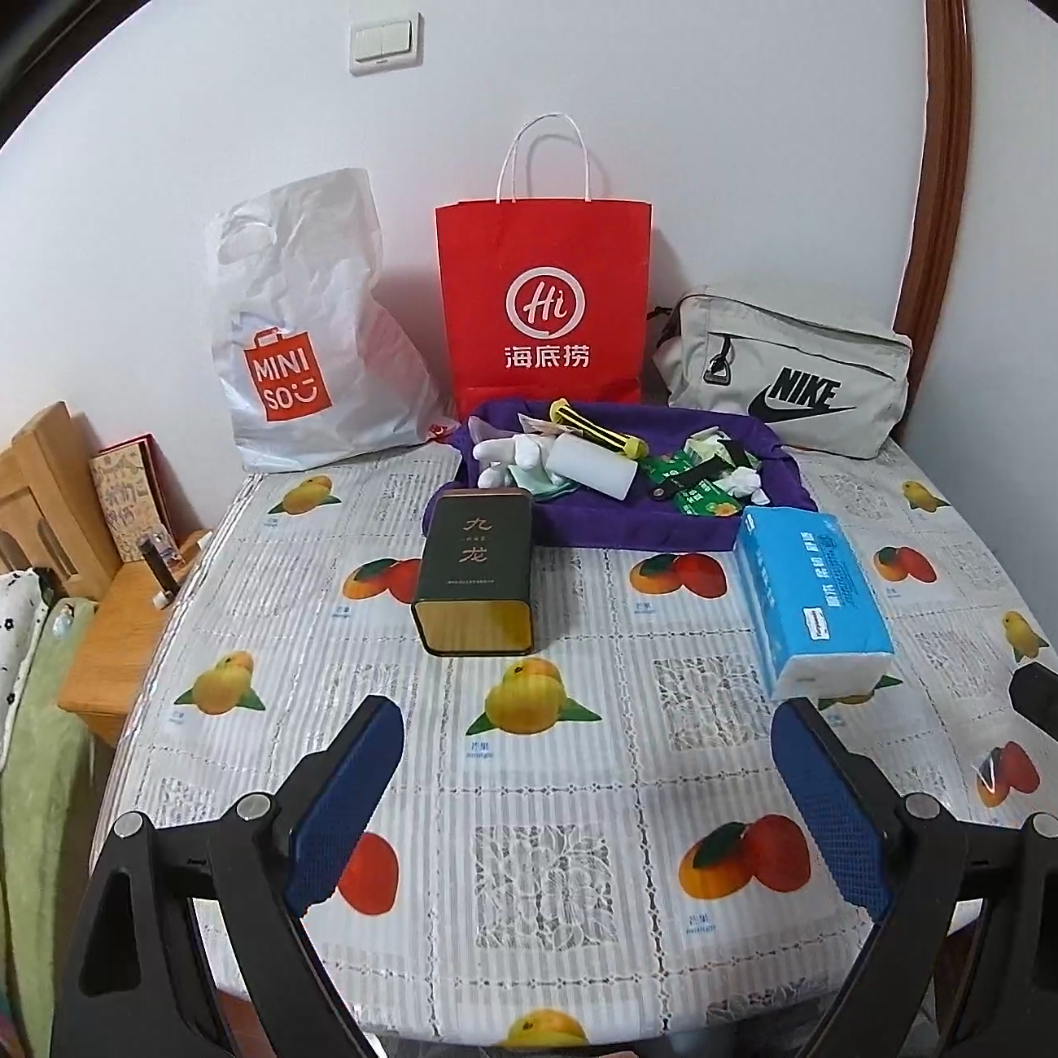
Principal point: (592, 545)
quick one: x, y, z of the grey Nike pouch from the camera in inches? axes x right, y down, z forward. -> (9.6, -9.1, 21.3)
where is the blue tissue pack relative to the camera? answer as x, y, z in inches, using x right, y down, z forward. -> (6.4, 0.9, 12.8)
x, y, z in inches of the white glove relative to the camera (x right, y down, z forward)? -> (-3.0, -4.0, 18.2)
